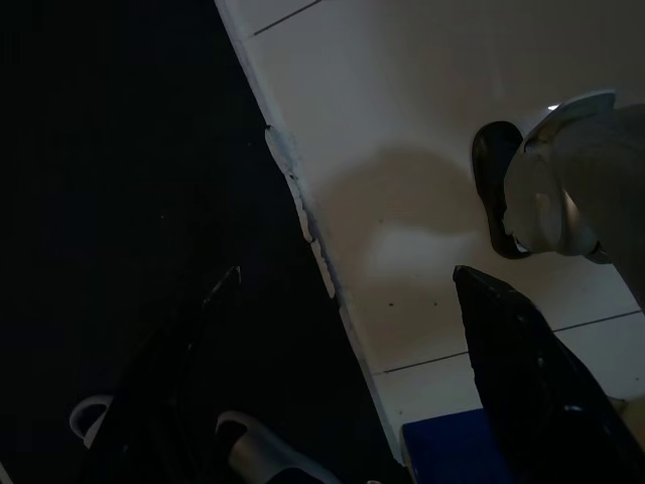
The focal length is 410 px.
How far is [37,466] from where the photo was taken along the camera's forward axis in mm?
851

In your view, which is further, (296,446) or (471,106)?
(296,446)

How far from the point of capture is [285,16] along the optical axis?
22.05 inches

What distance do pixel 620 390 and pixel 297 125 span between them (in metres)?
0.646

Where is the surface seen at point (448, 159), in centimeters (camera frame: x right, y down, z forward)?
(17.2, -11.7, 57.6)

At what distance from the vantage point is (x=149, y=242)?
2.204ft

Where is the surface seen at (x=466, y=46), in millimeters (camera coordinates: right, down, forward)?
(183, -258, 534)

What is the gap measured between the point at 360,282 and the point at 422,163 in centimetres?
20.3

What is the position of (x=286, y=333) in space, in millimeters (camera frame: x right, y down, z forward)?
(-66, 148, 675)

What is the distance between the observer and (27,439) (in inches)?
33.03

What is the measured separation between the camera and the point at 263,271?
25.68 inches

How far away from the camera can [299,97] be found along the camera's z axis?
1.913 ft

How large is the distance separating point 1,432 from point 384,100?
0.990 meters

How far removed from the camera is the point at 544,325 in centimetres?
7.8

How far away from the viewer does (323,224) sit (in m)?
0.624

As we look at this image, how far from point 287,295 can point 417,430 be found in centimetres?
32.1

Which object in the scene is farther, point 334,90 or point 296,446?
point 296,446

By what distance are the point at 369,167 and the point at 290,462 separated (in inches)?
20.26

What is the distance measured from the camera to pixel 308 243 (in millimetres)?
632

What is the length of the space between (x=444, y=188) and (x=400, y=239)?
0.098 meters

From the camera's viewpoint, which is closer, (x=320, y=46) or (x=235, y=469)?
(x=320, y=46)
